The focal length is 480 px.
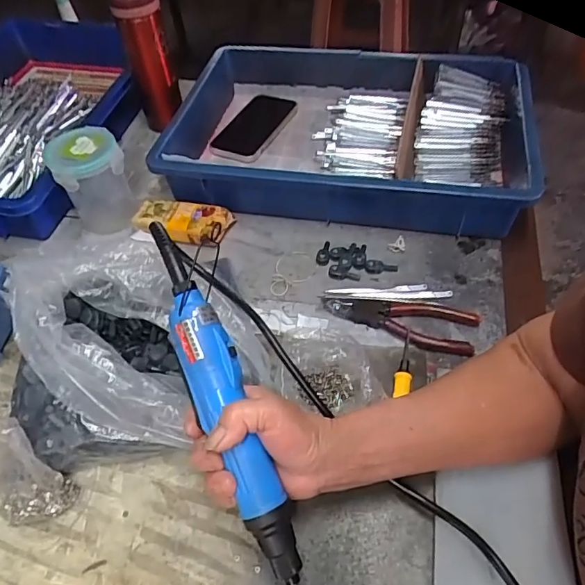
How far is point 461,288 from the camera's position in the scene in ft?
1.604

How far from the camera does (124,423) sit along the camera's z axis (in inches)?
15.04

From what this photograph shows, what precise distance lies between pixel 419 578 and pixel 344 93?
0.574 meters

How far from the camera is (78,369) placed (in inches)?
14.73

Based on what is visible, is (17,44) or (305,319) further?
(17,44)

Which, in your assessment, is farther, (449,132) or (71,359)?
(449,132)

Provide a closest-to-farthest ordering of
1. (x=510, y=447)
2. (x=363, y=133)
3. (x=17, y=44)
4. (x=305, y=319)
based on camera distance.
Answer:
1. (x=510, y=447)
2. (x=305, y=319)
3. (x=363, y=133)
4. (x=17, y=44)

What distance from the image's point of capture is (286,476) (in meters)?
0.336

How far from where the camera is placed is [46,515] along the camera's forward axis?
1.237 feet

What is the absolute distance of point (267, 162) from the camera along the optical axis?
2.070 ft

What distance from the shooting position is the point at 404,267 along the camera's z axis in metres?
0.514

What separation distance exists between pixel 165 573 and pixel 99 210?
16.23 inches

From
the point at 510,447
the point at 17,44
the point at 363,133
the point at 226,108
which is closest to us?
the point at 510,447

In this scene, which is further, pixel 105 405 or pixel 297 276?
pixel 297 276

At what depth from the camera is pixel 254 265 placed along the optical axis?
0.538 m

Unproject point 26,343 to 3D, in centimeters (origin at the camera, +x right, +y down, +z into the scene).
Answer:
(-21.4, 4.1, 38.7)

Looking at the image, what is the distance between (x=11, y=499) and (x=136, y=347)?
0.152m

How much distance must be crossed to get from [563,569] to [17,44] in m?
0.997

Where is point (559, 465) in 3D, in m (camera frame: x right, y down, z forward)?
(0.203, 0.132, 0.366)

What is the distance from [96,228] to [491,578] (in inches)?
21.67

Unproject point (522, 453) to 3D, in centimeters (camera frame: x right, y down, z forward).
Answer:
(16.9, 11.8, 35.4)

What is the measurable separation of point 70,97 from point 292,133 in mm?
294

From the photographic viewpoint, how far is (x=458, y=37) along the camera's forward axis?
4.824 ft
